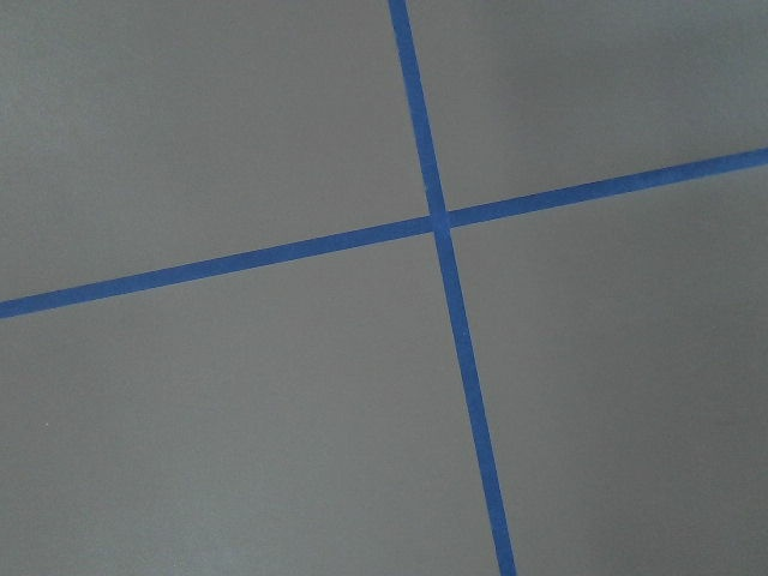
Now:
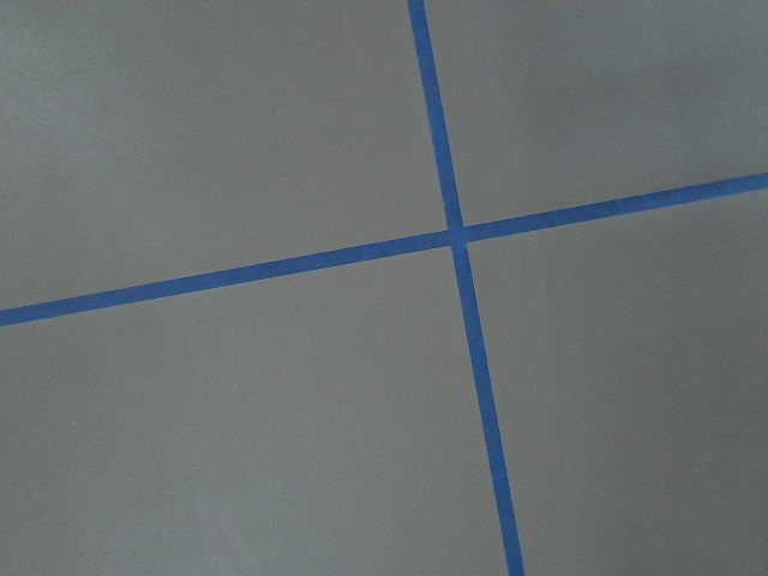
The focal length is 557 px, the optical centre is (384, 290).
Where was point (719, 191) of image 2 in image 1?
[711, 169]
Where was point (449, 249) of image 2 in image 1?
[432, 235]
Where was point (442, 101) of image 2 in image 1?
[421, 80]
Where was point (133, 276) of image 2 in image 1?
[105, 270]
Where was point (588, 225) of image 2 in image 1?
[576, 207]
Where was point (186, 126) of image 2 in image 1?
[155, 112]
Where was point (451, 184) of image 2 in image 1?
[433, 167]
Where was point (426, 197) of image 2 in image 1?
[407, 181]
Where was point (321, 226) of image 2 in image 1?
[297, 214]
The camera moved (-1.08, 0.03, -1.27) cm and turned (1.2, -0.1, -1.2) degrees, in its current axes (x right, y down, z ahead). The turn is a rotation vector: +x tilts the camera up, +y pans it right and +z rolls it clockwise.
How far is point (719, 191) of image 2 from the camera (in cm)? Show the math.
Same point in image 1: (711, 169)
Lens distortion: small
Without the rotation = (711, 169) rotated by (-1.2, 0.1, 1.2) degrees = (713, 188)
Parallax in x = 713 - 719 = -6 px, too small to triangulate
Depth: about 34.4 cm
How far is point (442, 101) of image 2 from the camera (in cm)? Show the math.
Same point in image 1: (421, 80)
Lens distortion: small
Without the rotation = (421, 80) rotated by (-1.2, 0.1, 1.2) degrees = (426, 94)
Parallax in x = 426 - 442 = -16 px
Pixels from centre = 426 - 384 = 42 px
Depth = (focal length * move right - pixels from centre * move ahead) / parallax = (557 * (-1.08) - 42 * (-1.27)) / (-16) = (-601.56 - (-53.34)) / (-16) = -548.22 / (-16) = 34.3 cm
